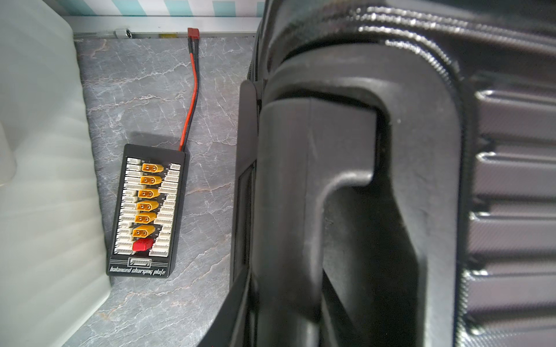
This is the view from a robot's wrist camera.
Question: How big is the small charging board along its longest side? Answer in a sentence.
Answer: It's about 13.9 centimetres long.

